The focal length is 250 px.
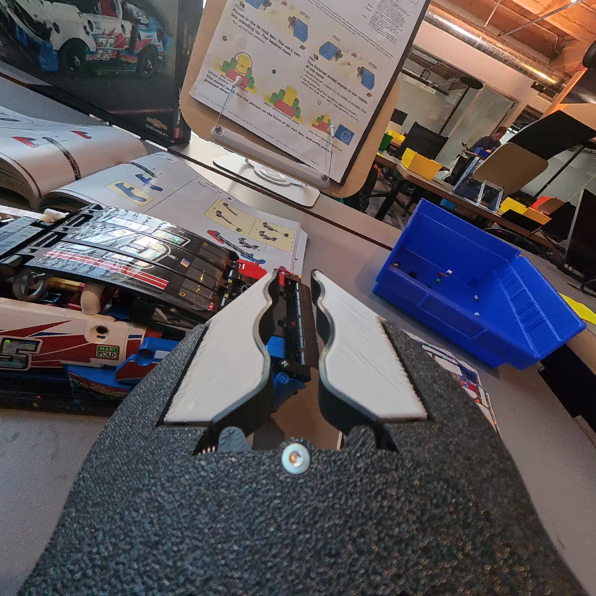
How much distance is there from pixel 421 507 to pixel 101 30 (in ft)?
2.346

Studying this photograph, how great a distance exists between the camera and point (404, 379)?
0.241 feet

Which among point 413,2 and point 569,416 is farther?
point 413,2

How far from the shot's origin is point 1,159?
209 millimetres

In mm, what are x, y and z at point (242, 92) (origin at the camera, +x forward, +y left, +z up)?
(413, 91, 340)

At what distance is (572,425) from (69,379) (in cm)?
49.6

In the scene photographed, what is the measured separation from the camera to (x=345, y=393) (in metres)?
0.069

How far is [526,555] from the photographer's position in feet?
0.139

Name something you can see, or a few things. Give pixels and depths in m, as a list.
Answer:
- car model (122,258): 0.137 m

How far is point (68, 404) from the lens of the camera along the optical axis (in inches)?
5.17

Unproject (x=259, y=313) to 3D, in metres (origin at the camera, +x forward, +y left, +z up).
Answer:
(0.099, 0.015, -0.006)

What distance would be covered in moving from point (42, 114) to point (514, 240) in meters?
2.259

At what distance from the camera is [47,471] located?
118 mm

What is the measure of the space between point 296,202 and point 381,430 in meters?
0.505

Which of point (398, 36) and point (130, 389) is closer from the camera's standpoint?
point (130, 389)

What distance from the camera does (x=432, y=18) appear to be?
449.9 cm

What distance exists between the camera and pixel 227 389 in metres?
0.070

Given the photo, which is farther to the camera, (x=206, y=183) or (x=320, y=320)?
(x=206, y=183)
